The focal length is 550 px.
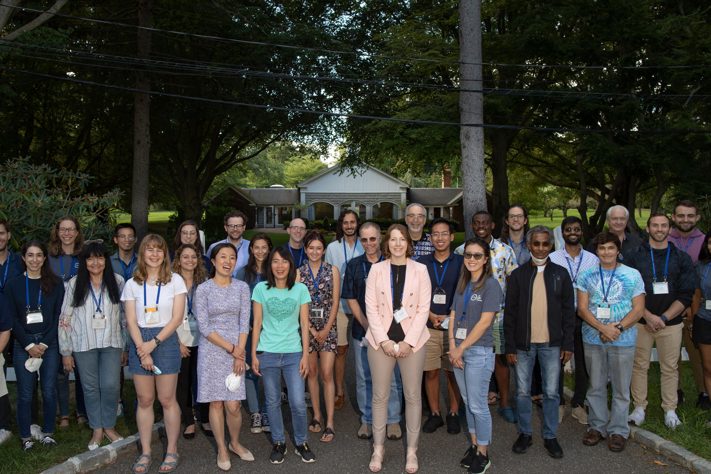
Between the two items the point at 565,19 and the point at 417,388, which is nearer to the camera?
the point at 417,388

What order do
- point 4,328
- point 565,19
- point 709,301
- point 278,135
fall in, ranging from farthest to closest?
point 278,135
point 565,19
point 709,301
point 4,328

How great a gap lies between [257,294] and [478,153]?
6.62m

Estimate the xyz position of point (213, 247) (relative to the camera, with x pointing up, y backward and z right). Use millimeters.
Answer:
(-103, -5170, -1360)

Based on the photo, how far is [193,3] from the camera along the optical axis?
1784 centimetres

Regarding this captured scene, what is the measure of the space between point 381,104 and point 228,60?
5734 millimetres

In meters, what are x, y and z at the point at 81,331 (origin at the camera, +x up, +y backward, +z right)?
(-0.82, -4.65, -2.38)

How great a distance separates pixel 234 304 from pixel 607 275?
3310 mm

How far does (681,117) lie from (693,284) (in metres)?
12.8

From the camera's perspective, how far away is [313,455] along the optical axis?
465 centimetres

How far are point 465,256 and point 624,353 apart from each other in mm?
1645

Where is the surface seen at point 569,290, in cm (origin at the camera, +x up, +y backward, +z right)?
(-46, -479, 185)

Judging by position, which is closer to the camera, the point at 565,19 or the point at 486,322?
the point at 486,322

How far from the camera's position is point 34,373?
4898 mm

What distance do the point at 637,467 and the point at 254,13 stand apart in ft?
57.7

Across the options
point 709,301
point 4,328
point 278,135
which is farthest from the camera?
point 278,135

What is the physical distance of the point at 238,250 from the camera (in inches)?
233

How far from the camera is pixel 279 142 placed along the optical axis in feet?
85.0

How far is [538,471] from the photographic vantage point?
14.6 ft

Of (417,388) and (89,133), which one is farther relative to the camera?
(89,133)

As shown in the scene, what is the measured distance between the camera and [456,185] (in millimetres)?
70023

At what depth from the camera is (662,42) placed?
53.5 ft

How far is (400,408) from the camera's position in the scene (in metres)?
5.24
